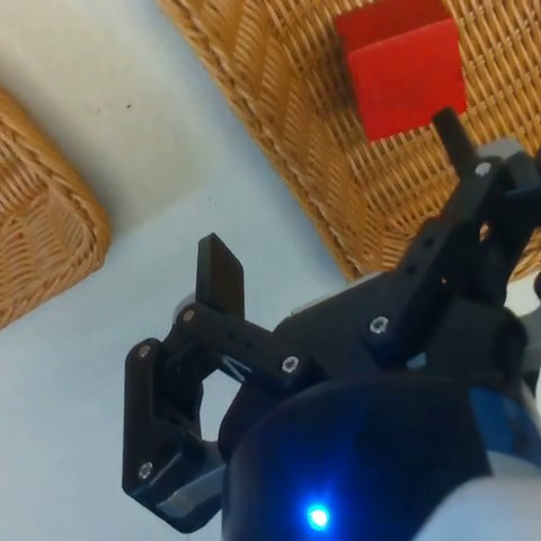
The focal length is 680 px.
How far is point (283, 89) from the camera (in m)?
0.360
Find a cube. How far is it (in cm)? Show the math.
Location: (399, 42)
Edges: (352, 77), (457, 49)
Span in the image = √((457 - 352)² + (77 - 49)²) = 109 px
True span ≈ 4.9 cm
Depth = focal length · true span / span in the image = 680 · 4.9 / 109 = 30.6 cm
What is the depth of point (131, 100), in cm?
39.5
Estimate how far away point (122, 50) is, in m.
0.376
